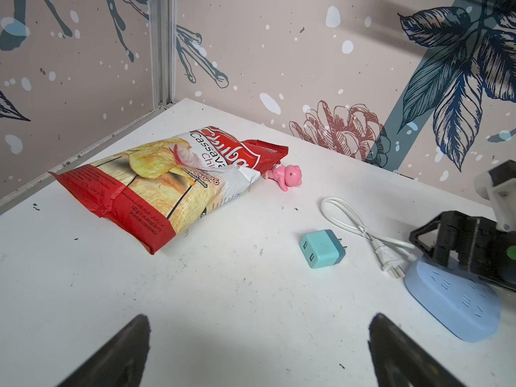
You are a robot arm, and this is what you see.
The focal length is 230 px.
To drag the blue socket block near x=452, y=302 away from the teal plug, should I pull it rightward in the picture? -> yes
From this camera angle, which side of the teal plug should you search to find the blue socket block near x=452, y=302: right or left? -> right
